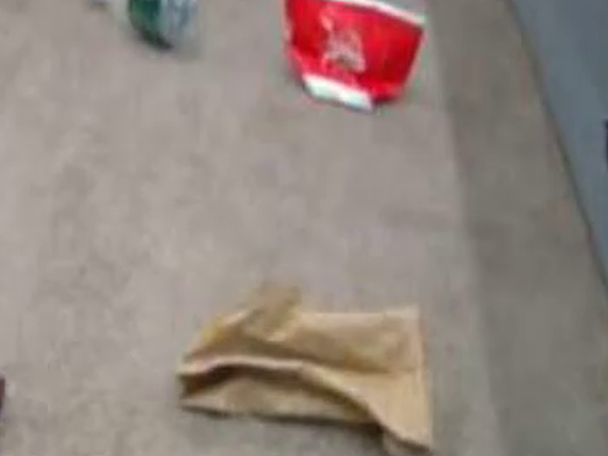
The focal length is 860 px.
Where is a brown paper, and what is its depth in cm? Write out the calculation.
Location: (283, 361)
Opposite edges: (202, 334), (428, 388)
Size in pixels = √((428 - 202)² + (388 - 334)²) = 232 px
Real size ≈ 16.3 cm
Distance from the camera = focal length × real size / size in pixels = 860 × 16.3 / 232 = 60.4 cm
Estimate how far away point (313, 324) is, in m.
0.62
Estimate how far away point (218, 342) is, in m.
0.62
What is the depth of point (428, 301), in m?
0.75
